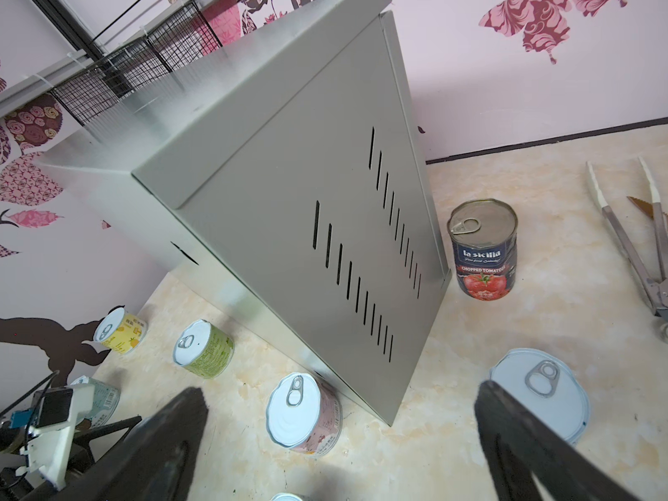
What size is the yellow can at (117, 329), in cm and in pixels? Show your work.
True size ~ 9.0 cm
Edges: (102, 320), (138, 343)
Apparent size = sqrt((138 - 102)**2 + (343 - 320)**2) = 43 px
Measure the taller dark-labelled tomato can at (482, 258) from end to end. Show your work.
True size ~ 12.3 cm
Edges: (482, 199), (482, 299)
Apparent size = 299 - 199 = 100 px
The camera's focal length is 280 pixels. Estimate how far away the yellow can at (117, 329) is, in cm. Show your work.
Depth = focal length * true size / apparent size = 280 * 9.0 / 43 = 58.6 cm
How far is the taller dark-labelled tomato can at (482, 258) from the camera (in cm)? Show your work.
Depth = focal length * true size / apparent size = 280 * 12.3 / 100 = 34.4 cm
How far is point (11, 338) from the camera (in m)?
0.57
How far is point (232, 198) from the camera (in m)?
0.13
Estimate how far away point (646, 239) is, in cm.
34.4
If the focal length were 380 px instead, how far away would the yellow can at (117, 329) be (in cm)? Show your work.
Depth = focal length * true size / apparent size = 380 * 9.0 / 43 = 79.5 cm
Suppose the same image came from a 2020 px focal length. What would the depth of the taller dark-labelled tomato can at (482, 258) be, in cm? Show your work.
Depth = focal length * true size / apparent size = 2020 * 12.3 / 100 = 248.5 cm
